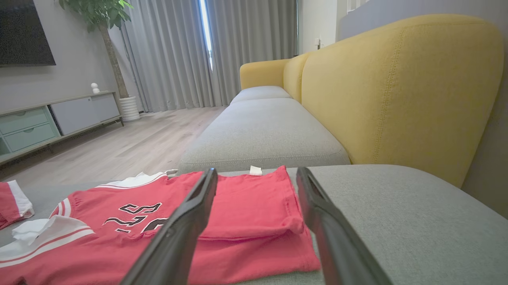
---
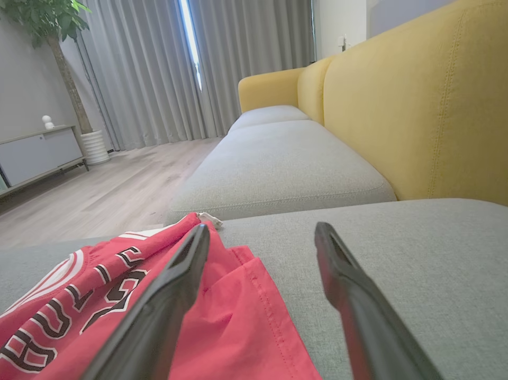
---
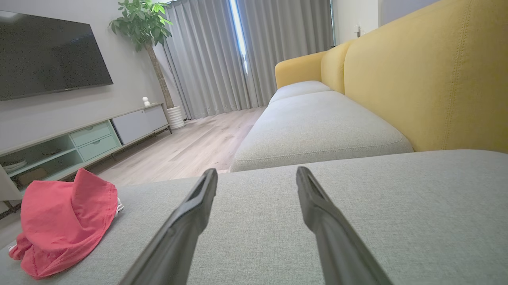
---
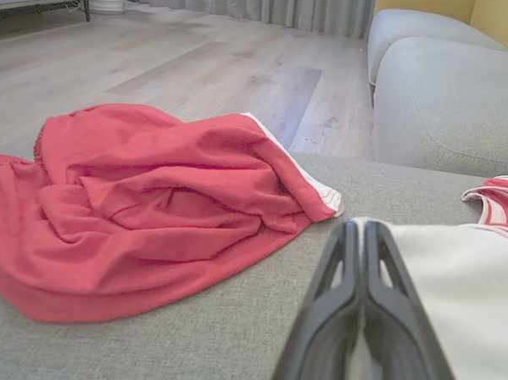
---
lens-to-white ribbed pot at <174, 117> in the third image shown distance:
3.25 m
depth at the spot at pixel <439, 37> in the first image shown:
0.41 m
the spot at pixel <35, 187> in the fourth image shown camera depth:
0.31 m
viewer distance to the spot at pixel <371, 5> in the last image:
3.28 m
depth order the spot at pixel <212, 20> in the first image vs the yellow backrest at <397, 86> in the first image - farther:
The spot at pixel <212, 20> in the first image
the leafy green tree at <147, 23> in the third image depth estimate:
2.72 m
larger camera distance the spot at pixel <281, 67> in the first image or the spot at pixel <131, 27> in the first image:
The spot at pixel <131, 27> in the first image
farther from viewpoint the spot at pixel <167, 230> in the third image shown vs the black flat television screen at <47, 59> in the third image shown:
The black flat television screen at <47, 59> in the third image shown
